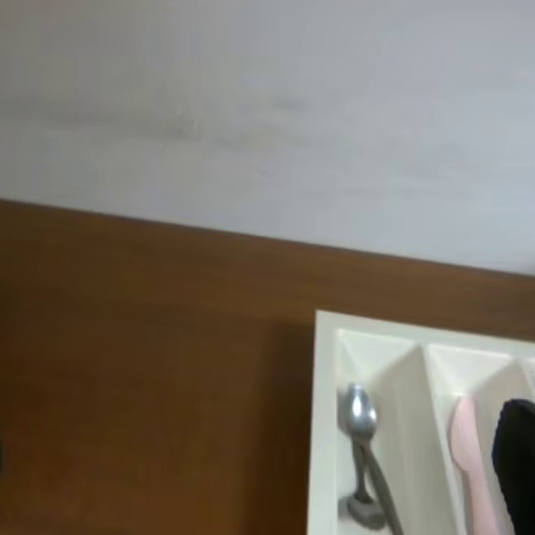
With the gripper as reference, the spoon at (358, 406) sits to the right.
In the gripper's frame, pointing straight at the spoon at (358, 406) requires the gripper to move down.
